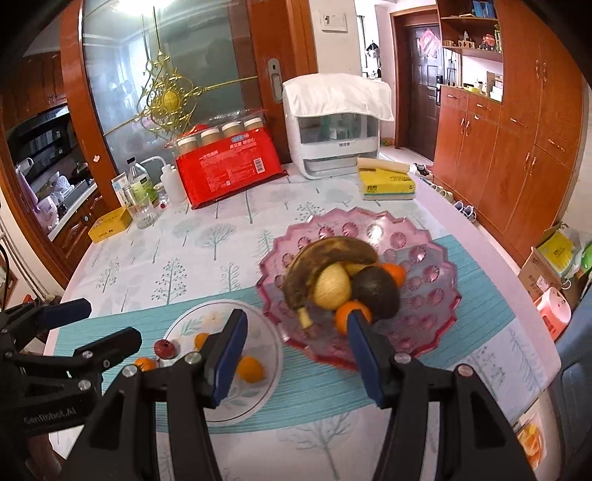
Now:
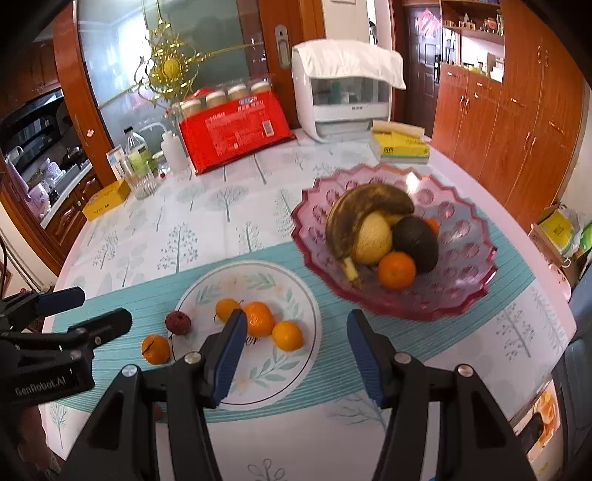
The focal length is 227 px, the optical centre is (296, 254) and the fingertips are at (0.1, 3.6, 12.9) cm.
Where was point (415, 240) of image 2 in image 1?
[372, 291]
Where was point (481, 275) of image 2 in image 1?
[438, 325]
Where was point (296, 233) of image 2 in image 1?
[260, 282]
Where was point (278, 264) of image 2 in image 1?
[251, 305]
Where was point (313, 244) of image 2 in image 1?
[277, 291]
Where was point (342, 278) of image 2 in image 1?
[296, 326]
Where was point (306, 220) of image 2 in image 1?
[274, 269]
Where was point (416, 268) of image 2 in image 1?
[374, 316]
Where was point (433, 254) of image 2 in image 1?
[394, 302]
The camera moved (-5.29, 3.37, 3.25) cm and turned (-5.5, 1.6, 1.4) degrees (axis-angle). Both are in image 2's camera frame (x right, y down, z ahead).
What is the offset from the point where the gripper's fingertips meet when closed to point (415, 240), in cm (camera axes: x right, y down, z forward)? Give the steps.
Same point in image 1: (372, 291)
Lens distortion: too large to triangulate
Depth by eye ≈ 23.8 cm
Right of the camera ≈ 13.9 cm
Down from the camera ≈ -1.7 cm
Offset = (right, down, depth) − fingertips = (13.9, -1.7, 23.8) − (0.1, 3.6, 12.9) = (13.8, -5.3, 10.9) cm
If I closed now, would that point be between the fingertips? no
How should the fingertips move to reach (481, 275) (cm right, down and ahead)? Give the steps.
Same point in image 1: (438, 325)
Lens distortion: too large to triangulate
Depth by eye ≈ 19.6 cm
Right of the camera ≈ 21.3 cm
Down from the camera ≈ 2.4 cm
Offset = (right, down, depth) − fingertips = (21.3, 2.4, 19.6) − (0.1, 3.6, 12.9) = (21.2, -1.2, 6.7) cm
If I closed now, would that point be between the fingertips? no
